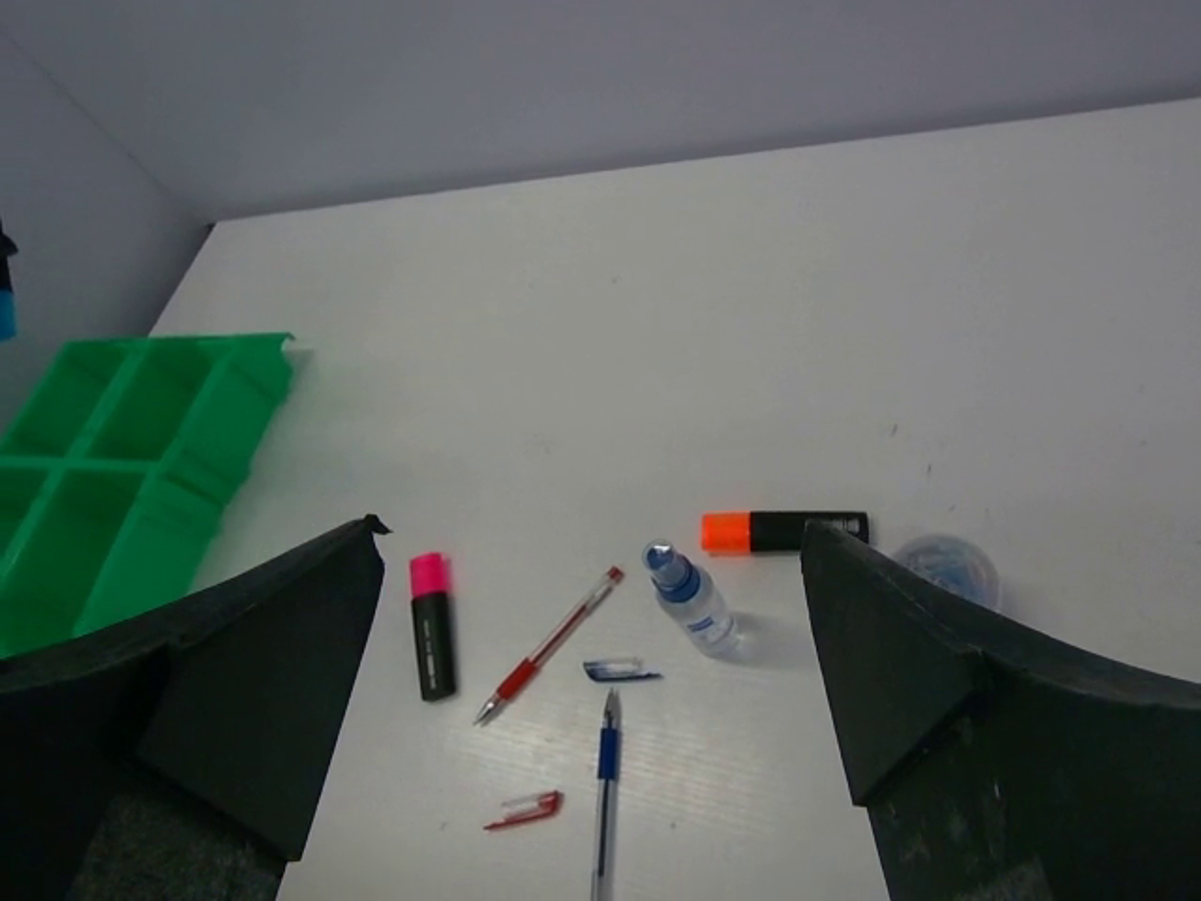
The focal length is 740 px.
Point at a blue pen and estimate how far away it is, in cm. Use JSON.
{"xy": [610, 731], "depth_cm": 44.7}
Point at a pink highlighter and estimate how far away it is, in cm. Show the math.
Position in the image: (426, 571)
Edges: (426, 554), (439, 698)
Span in pixels = sqrt((439 - 426)**2 + (698 - 554)**2) = 145 px
Actual span ~ 10.4 cm
Distance = focal length * actual span / span in pixels = 740 * 10.4 / 145 = 53.1 cm
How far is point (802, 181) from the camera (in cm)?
63.6
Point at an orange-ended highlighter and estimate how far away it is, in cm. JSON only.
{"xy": [757, 530], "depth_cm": 47.2}
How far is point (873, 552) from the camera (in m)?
0.123
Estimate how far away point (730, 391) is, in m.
0.550
